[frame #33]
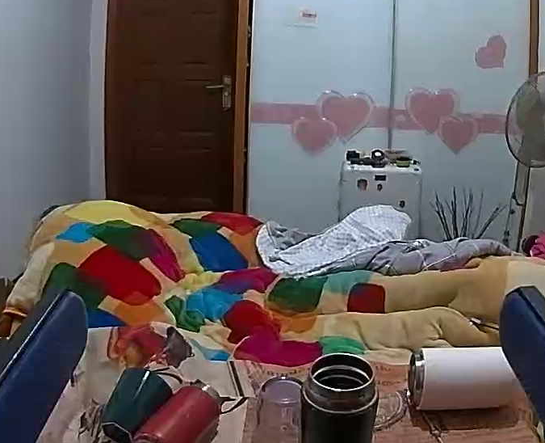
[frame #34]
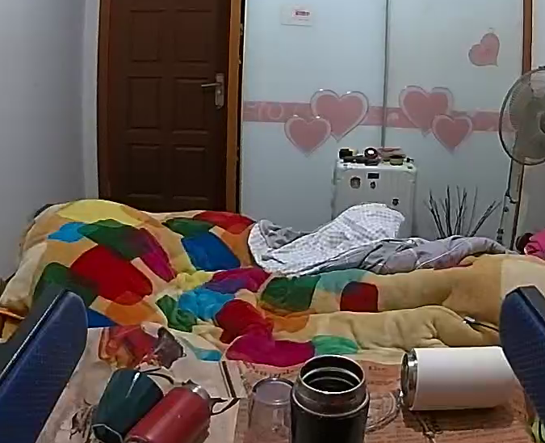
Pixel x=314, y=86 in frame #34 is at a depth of 2.34 m.
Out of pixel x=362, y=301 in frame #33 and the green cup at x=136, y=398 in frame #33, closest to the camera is the green cup at x=136, y=398 in frame #33.
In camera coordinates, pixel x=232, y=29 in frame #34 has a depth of 2.22 m.
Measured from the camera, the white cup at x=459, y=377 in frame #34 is 0.56 m away.
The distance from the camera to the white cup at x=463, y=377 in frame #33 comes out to 0.56 m.
